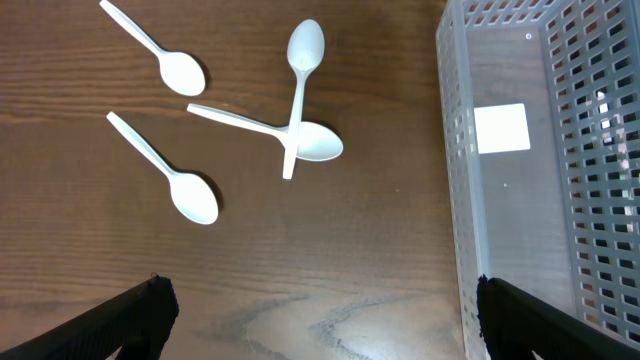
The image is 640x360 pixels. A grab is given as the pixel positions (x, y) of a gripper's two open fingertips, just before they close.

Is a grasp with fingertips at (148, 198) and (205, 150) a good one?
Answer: No

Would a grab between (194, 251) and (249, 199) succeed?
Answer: No

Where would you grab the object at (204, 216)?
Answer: [[170, 212], [211, 170]]

